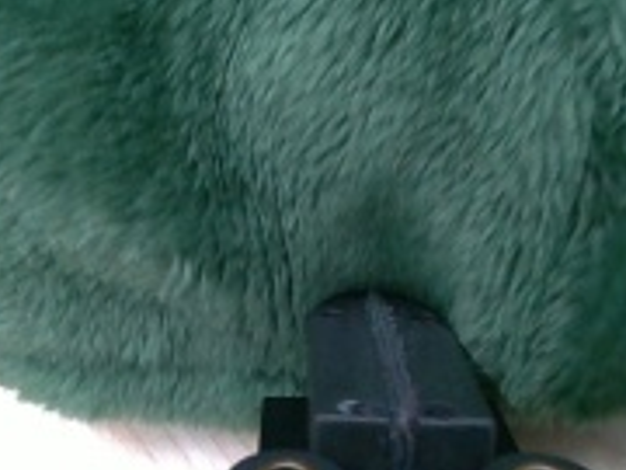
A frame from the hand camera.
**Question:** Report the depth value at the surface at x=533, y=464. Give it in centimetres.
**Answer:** 7.1

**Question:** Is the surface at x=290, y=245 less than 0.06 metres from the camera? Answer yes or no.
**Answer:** No.

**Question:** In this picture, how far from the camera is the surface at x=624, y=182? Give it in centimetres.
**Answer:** 8.5

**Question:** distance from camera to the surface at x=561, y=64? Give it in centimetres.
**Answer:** 8.3

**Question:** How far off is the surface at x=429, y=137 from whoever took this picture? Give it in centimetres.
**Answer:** 9.0

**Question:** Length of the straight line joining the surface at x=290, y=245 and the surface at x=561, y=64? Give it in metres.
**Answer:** 0.035

